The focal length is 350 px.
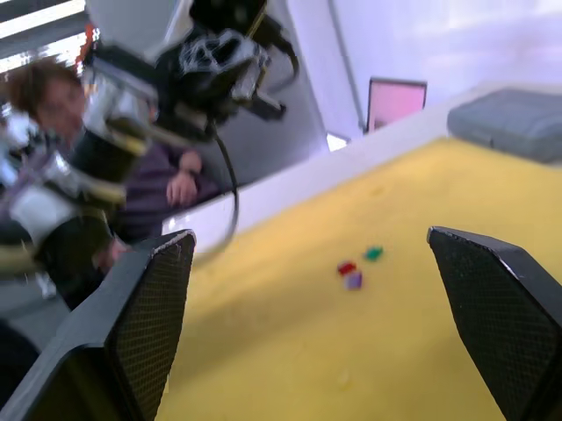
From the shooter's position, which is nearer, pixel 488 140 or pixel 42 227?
pixel 42 227

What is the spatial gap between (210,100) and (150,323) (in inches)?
6.12

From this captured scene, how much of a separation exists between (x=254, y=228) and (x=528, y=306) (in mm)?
498

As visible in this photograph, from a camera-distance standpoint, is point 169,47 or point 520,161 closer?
point 169,47

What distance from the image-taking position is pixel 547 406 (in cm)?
6.1

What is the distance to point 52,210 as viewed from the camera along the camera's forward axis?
11.72 inches

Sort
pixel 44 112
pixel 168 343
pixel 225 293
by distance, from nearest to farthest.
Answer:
pixel 168 343
pixel 225 293
pixel 44 112

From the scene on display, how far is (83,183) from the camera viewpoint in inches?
11.89

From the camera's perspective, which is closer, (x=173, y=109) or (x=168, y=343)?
(x=168, y=343)

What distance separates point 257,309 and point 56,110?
0.906 metres

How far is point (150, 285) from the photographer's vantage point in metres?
0.070

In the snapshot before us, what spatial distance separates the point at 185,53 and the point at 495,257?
188 mm

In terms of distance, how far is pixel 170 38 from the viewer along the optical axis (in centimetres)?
21.2

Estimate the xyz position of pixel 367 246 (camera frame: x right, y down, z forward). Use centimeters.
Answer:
(9.6, 4.3, 40.6)

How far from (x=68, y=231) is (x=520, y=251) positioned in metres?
0.334

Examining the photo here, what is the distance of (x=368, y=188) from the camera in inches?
20.98

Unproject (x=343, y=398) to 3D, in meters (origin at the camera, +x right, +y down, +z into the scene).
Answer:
(0.043, 0.140, 0.255)

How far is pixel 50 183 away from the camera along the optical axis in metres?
0.301

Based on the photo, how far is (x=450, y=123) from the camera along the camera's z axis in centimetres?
62.6

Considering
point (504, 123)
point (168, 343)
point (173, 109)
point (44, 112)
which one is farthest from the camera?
point (44, 112)

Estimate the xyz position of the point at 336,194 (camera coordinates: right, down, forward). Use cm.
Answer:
(8.2, -2.4, 55.2)

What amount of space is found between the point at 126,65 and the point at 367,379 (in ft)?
0.879

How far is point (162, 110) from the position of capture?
19.7 cm
